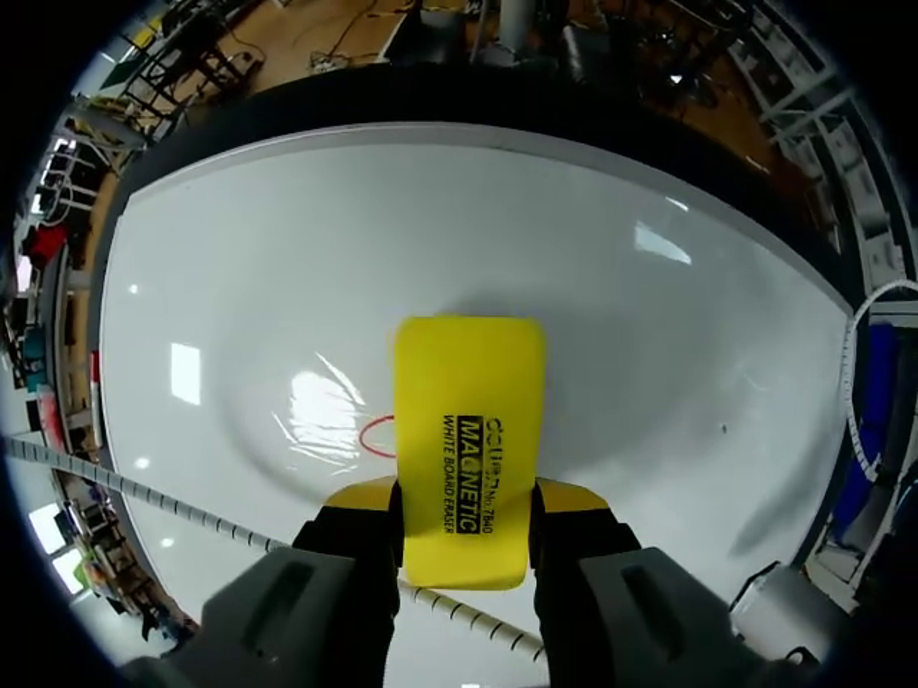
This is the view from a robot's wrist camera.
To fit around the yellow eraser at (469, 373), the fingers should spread 0.05 m.
